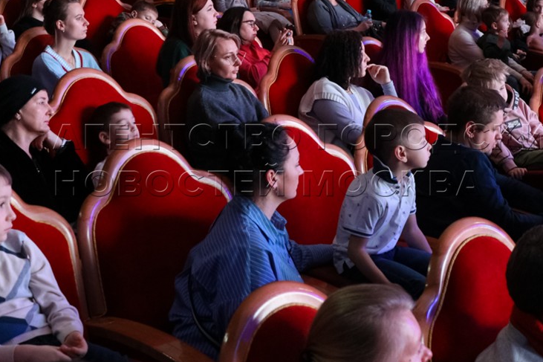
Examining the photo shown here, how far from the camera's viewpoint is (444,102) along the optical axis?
4.70m

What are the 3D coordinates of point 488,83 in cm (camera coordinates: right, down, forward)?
(70, -31, 341)

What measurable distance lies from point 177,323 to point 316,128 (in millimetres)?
1474

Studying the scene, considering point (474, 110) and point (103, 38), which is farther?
point (103, 38)

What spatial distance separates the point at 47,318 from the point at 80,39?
1.87 metres

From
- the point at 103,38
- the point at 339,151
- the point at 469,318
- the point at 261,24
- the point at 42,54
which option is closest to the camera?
the point at 469,318

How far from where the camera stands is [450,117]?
10.1ft

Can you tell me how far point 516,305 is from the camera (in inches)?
70.6

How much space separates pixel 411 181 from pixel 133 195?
2.67ft

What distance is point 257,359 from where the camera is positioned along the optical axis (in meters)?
1.47

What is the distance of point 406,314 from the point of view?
4.75 ft

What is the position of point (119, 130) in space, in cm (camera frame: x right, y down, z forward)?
(-42, -14, 288)

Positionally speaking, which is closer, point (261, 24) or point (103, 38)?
point (103, 38)

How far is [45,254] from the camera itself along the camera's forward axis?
216 centimetres

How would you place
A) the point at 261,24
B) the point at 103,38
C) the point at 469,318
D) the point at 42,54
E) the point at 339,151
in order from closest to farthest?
1. the point at 469,318
2. the point at 339,151
3. the point at 42,54
4. the point at 103,38
5. the point at 261,24

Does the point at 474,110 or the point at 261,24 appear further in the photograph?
the point at 261,24

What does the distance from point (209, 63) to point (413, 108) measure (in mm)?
1174

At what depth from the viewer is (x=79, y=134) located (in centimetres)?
306

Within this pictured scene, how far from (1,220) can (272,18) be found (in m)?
3.87

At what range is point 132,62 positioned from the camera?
4.11 meters

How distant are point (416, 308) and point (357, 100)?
1886 millimetres

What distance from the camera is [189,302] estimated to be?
2190 millimetres

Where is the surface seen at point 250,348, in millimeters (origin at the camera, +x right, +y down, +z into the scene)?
(-30, 232, 1456)
